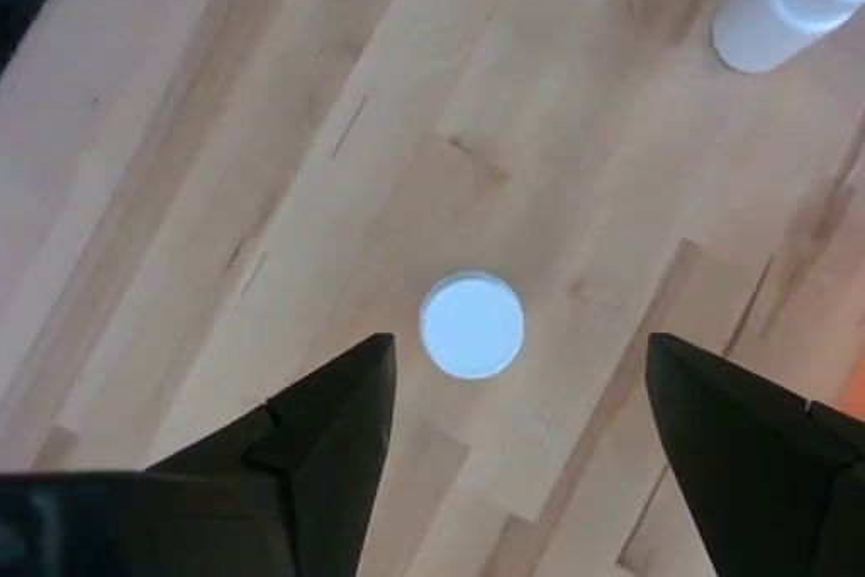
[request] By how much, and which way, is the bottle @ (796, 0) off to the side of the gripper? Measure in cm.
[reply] 11.1 cm right, approximately.
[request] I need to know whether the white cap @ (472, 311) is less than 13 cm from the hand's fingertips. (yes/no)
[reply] yes
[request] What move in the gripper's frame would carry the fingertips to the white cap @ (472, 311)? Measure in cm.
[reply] It's 1.4 cm left, 2.7 cm down and 8.2 cm forward in the gripper's frame.
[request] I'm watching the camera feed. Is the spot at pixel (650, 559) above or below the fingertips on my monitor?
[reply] The spot at pixel (650, 559) appears below the fingertips in the shot.
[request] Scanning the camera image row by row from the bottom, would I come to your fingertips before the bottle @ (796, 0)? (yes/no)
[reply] Yes.
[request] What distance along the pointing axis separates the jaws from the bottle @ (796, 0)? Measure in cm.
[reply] Close to 13.8 cm.
